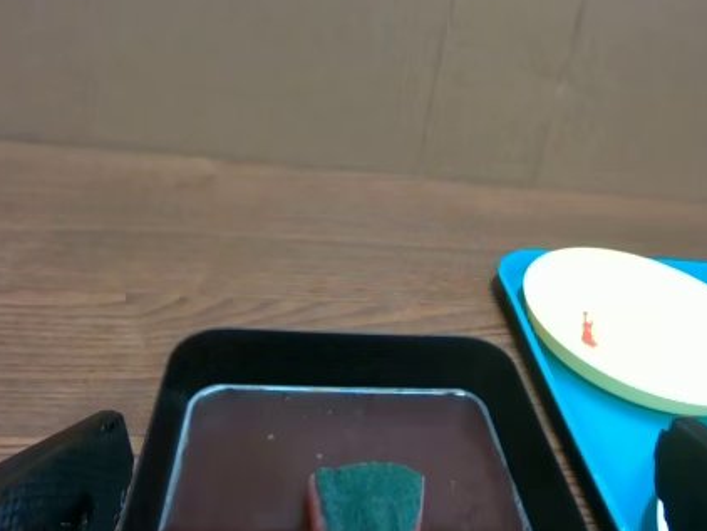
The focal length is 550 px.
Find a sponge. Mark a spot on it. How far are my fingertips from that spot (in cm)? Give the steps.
Where the fingertips would meet: pixel (390, 441), depth ≈ 9.5 cm
Sponge: pixel (366, 496), depth ≈ 23.7 cm
Forward = object depth - fingertip depth = 23.7 - 9.5 = 14.2 cm
Right of the fingertips ≈ -1.2 cm
Down from the fingertips ≈ 7.5 cm
Straight-line distance = √(forward² + right² + down²) = √(14.2² + (-1.2)² + 7.5²) = 16.1 cm
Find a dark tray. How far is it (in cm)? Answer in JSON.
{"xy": [283, 404], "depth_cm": 30.7}
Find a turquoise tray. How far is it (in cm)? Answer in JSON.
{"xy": [612, 429], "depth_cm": 33.1}
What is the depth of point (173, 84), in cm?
53.5
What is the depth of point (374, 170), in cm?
61.3
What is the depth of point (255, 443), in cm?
28.1
